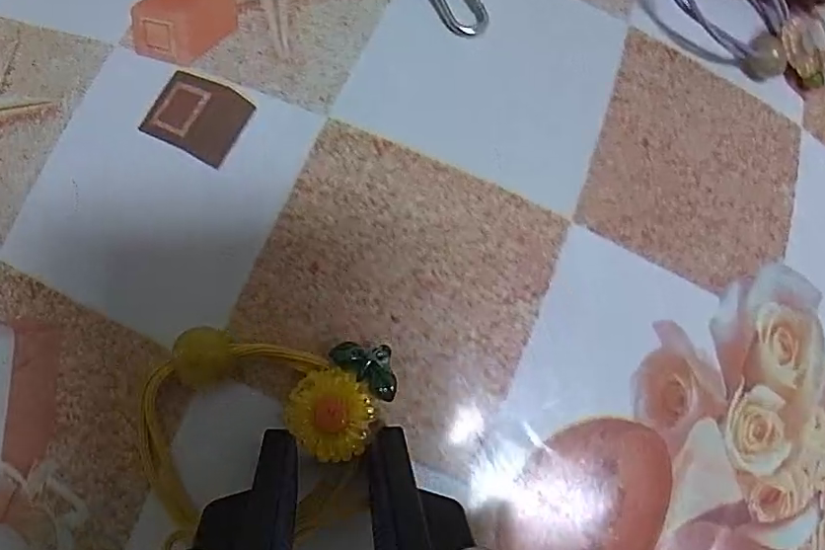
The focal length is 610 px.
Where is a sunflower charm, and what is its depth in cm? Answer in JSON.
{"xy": [331, 415], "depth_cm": 12.2}
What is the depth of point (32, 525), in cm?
12.9
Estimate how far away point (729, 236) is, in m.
0.13
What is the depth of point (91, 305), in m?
0.14
